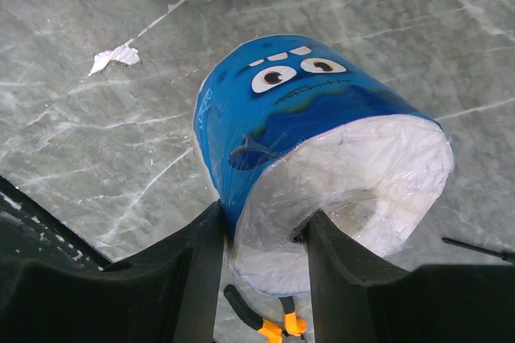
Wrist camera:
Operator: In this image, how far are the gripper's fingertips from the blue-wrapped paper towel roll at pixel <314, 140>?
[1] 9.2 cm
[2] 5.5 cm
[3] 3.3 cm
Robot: 2
